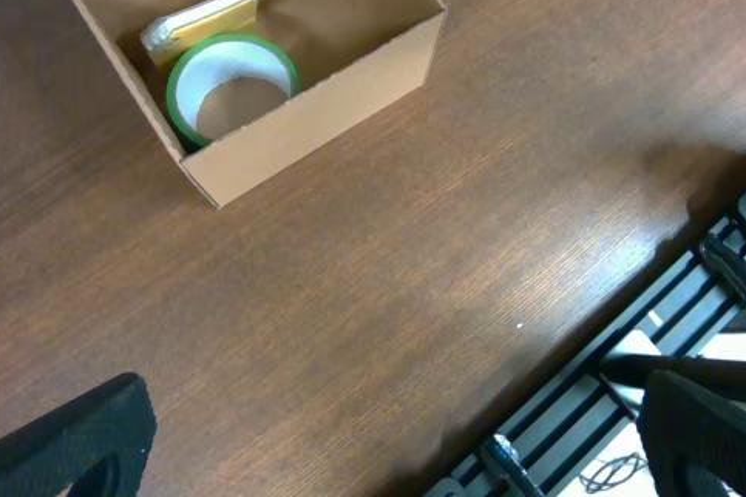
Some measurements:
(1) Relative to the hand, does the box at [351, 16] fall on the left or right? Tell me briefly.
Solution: Going by the photo, left.
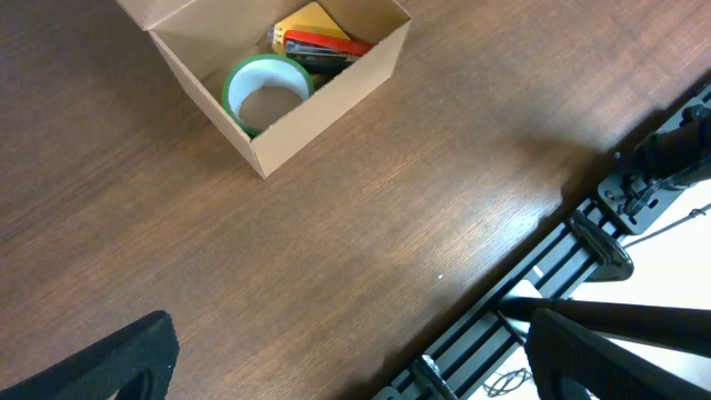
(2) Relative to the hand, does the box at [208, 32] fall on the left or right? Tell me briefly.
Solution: Going by the photo, left.
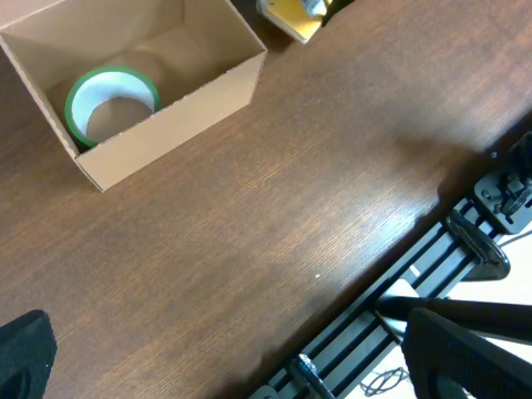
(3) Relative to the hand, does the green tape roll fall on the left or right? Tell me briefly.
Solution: Going by the photo, left.
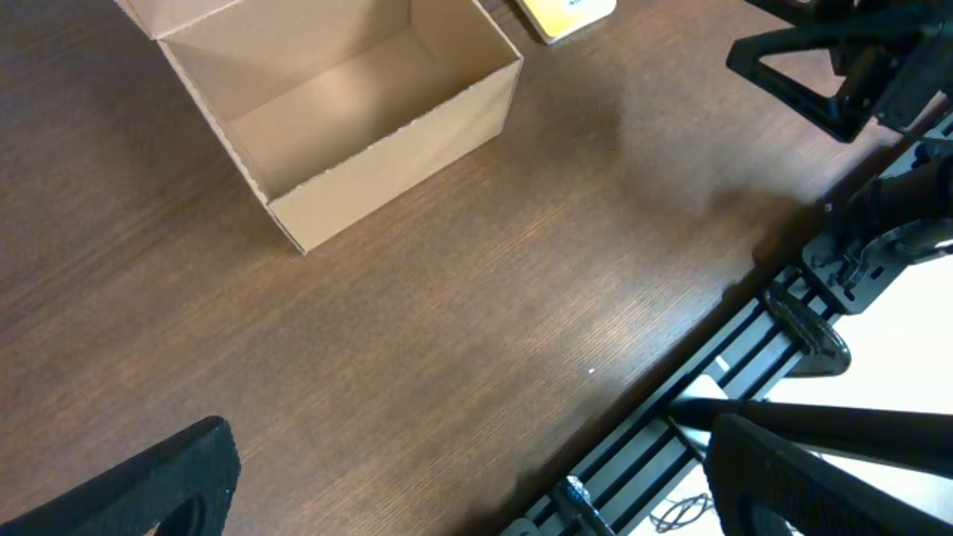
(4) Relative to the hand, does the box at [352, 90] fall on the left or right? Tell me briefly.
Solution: Going by the photo, left.
